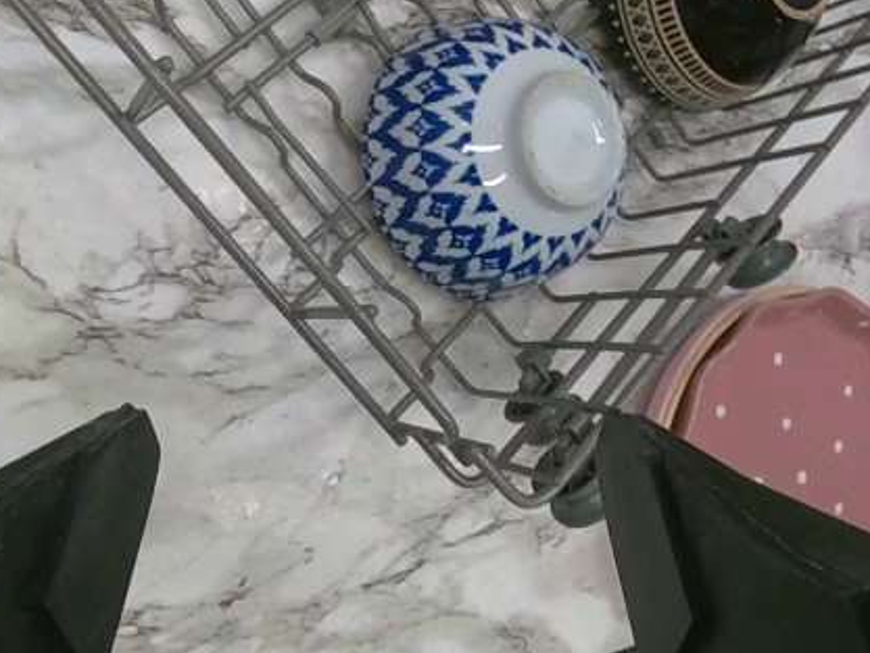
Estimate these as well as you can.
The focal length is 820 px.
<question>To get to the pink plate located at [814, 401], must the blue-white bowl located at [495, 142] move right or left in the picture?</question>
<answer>right</answer>
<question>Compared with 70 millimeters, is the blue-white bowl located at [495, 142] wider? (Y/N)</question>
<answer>Y.</answer>
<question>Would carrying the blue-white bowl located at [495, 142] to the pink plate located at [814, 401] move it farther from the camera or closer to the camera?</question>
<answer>farther</answer>
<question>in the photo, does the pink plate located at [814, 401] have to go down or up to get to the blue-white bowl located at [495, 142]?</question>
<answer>up</answer>
